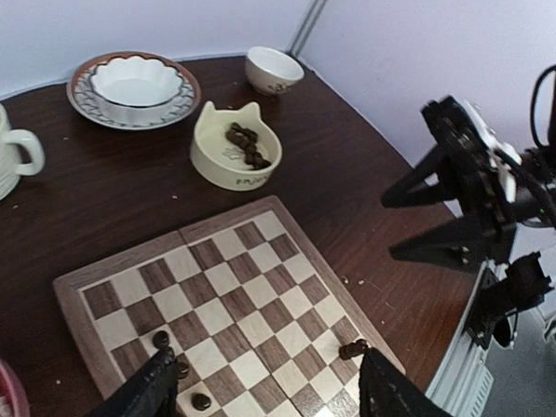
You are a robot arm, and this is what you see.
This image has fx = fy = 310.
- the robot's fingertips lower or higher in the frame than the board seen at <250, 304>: lower
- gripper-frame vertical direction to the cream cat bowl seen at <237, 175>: down
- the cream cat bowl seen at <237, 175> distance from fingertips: 12.6 in
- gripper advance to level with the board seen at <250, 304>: 6.9 in
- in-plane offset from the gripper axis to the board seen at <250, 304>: left 0.7 in; down 5.3 in
